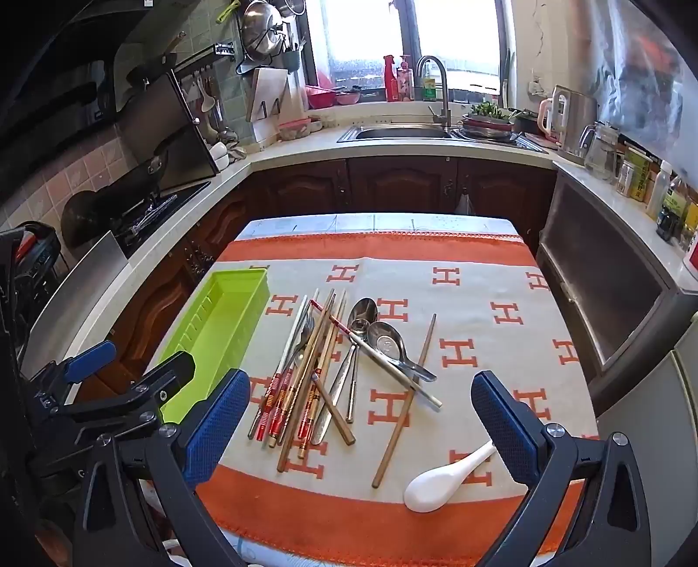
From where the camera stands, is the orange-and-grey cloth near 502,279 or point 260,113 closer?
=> orange-and-grey cloth near 502,279
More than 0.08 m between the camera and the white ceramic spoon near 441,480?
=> yep
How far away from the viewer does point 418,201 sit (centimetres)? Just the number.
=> 86.9
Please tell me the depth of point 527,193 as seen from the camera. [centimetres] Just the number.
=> 77.2
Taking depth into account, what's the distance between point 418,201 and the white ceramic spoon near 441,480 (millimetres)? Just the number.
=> 848
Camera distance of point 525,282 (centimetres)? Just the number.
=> 40.2
